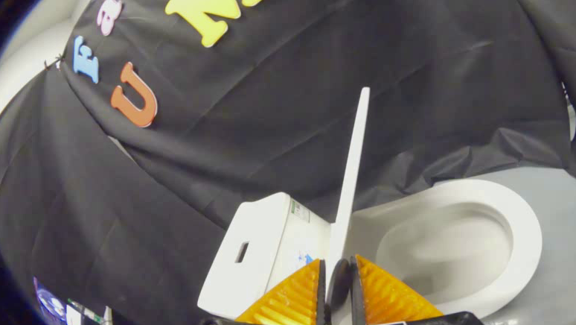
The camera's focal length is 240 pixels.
What's the camera depth reading for the tank located at [258, 250] (cm)? -> about 47.3 cm
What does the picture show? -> A gripper with orange fingers is in front of a white toilet with its lid or seat raised, against a black fabric backdrop with colourful letters on it.
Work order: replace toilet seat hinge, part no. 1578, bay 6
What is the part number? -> The part number is 1578.
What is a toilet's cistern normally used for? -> Holding water for flushing.
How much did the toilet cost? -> The photo doesn't show its price, so I can't tell.
